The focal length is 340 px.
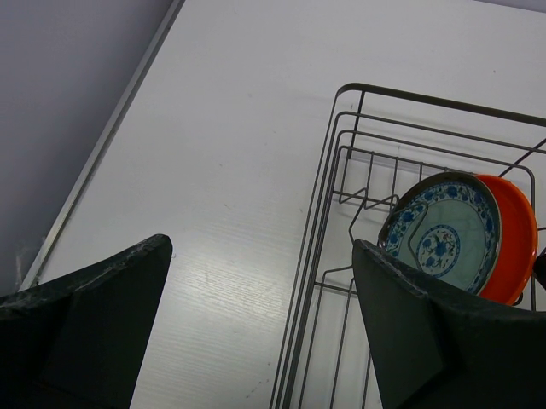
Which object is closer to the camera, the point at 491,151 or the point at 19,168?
the point at 19,168

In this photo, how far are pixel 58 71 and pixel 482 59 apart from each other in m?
0.58

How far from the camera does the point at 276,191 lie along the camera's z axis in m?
0.41

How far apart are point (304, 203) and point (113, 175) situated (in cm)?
24.4

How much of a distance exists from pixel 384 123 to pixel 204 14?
0.33 meters

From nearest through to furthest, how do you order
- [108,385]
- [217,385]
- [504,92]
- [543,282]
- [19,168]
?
[108,385]
[543,282]
[217,385]
[19,168]
[504,92]

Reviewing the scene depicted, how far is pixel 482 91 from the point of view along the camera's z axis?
0.47m

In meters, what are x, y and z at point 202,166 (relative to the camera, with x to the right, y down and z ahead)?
(-0.089, -0.052, 0.427)

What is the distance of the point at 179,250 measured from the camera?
38.7cm

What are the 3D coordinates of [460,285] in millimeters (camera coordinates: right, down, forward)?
(156, 64, 277)

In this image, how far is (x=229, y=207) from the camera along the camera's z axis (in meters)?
0.41

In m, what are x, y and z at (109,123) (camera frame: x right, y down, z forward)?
(-0.225, -0.115, 0.458)

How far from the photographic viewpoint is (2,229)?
1.208 ft

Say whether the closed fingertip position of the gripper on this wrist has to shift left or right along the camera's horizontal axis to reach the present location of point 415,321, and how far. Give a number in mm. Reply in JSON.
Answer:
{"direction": "right", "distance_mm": 42}

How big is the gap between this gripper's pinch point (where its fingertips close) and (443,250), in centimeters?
23.4

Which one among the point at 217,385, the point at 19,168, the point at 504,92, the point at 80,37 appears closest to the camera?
the point at 217,385

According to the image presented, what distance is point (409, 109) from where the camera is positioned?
46.0 cm

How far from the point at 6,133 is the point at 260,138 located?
0.28m

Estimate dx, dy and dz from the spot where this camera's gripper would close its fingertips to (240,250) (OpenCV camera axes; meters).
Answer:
(-0.032, 0.032, 0.238)

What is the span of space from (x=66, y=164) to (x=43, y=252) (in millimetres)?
120

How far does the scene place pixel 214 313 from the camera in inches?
14.23

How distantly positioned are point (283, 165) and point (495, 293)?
26.2 cm

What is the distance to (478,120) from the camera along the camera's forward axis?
453mm

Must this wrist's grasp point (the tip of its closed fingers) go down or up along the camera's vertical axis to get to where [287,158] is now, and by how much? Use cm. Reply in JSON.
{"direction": "up", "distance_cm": 7.9}

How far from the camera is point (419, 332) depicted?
0.266 feet

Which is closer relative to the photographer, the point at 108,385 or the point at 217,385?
the point at 108,385

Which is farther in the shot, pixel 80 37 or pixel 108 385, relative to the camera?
pixel 80 37
